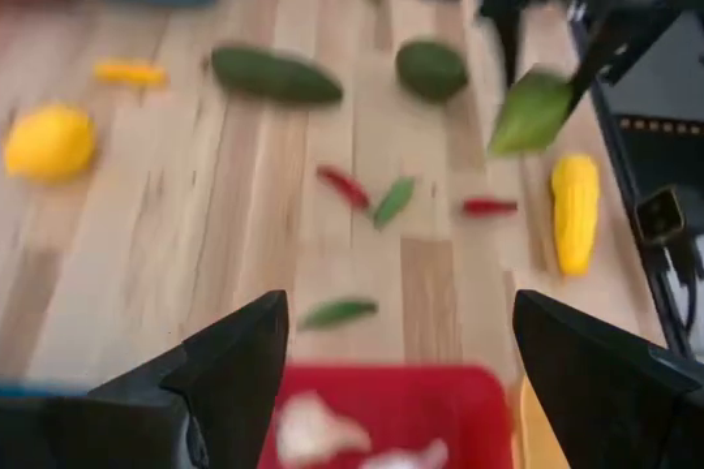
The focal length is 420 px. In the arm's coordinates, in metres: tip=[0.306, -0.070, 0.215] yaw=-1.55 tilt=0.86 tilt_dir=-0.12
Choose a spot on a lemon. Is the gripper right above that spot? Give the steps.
Lemon: pixel (50, 143)
Where the gripper would land: (331, 407)
Gap right in the picture: about -0.221 m
Gap up in the picture: about 0.179 m
Picture right, in the arm's axes = (cos(yaw), sin(yaw)) = (cos(-1.55), sin(-1.55)) = (0.021, -1.000)
Picture up, in the arm's axes = (-sin(yaw), cos(yaw)) = (1.000, 0.021)
Move = gap right * picture right + gap up * picture up = -0.221 * (0.021, -1.000) + 0.179 * (1.000, 0.021) = (0.174, 0.225) m
Goal = tip + move = (0.306, -0.070) + (0.174, 0.225) = (0.480, 0.155) m
Length of the move = sqrt(0.174^2 + 0.225^2) = 0.284 m
Lined up (within 0.02 m)? 0.284 >= 0.02, so no
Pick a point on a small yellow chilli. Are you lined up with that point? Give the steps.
Small yellow chilli: pixel (131, 72)
Where the gripper would land: (331, 407)
Gap right in the picture: about -0.199 m
Gap up in the picture: about 0.291 m
Picture right, in the arm's axes = (cos(yaw), sin(yaw)) = (cos(-1.55), sin(-1.55)) = (0.021, -1.000)
Picture up, in the arm's axes = (-sin(yaw), cos(yaw)) = (1.000, 0.021)
Move = gap right * picture right + gap up * picture up = -0.199 * (0.021, -1.000) + 0.291 * (1.000, 0.021) = (0.287, 0.205) m
Goal = tip + move = (0.306, -0.070) + (0.287, 0.205) = (0.593, 0.135) m
Length of the move = sqrt(0.287^2 + 0.205^2) = 0.353 m
Lined up (within 0.02 m)? 0.353 >= 0.02, so no
